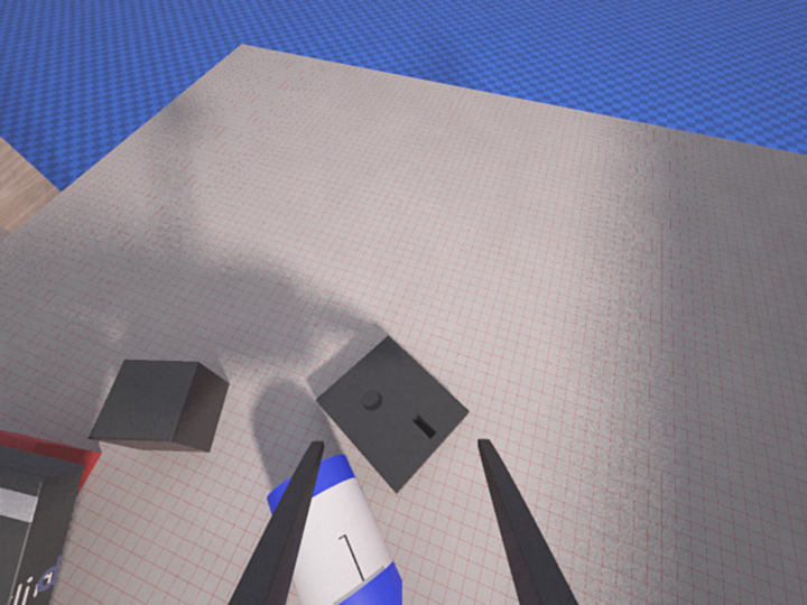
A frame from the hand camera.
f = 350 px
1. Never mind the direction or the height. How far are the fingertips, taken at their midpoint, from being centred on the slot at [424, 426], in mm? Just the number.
24
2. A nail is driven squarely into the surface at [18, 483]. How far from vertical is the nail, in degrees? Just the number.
24
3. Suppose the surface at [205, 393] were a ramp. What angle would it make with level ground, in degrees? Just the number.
90
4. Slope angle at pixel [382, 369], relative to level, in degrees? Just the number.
0
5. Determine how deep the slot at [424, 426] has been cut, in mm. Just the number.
11
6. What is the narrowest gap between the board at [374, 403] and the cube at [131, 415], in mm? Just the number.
70
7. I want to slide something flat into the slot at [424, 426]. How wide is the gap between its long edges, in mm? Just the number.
6
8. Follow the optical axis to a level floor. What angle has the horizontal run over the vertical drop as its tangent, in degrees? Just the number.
30
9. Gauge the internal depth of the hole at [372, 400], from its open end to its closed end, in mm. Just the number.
3
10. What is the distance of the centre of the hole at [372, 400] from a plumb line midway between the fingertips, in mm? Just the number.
41
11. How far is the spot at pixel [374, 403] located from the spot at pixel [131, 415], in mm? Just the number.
146
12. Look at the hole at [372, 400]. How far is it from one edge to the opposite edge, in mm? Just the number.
15
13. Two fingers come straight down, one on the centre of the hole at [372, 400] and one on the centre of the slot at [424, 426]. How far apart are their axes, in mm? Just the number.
40
